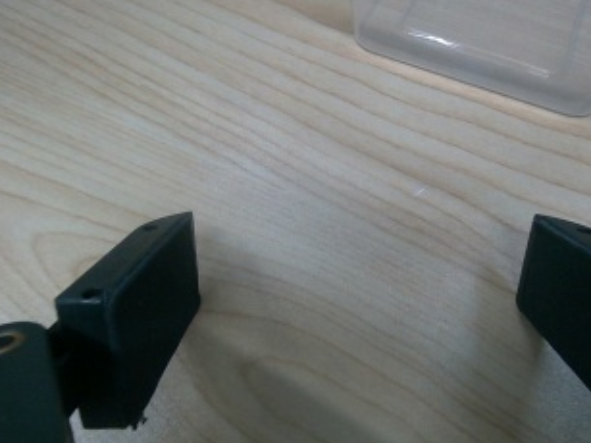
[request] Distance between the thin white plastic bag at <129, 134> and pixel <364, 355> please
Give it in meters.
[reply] Not visible
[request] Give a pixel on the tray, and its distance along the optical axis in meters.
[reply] <505, 37>, 0.143 meters
